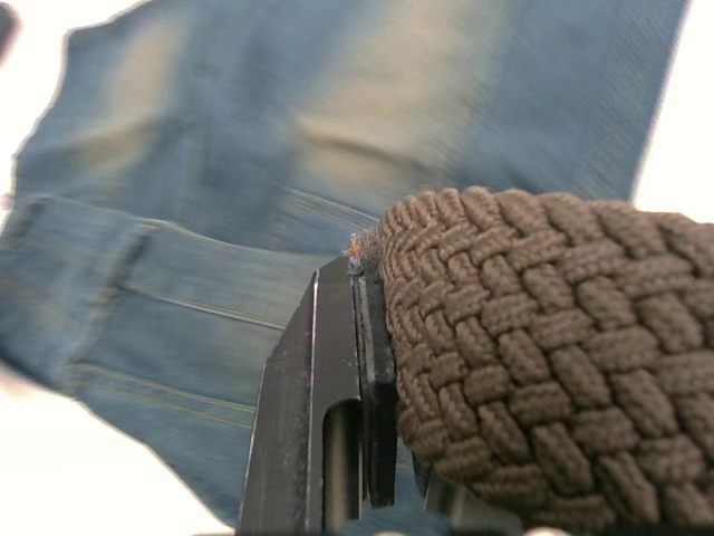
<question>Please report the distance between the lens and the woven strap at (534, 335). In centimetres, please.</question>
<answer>Looks like 5.5 cm.</answer>
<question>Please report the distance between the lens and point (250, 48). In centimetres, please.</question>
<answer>Looks like 32.7 cm.</answer>
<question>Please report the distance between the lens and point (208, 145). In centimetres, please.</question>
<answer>Looks like 30.4 cm.</answer>
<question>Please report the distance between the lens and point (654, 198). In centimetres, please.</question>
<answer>Looks like 16.3 cm.</answer>
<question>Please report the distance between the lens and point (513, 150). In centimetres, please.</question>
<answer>Looks like 19.2 cm.</answer>
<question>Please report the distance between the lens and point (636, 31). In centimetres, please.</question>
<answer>Looks like 18.5 cm.</answer>
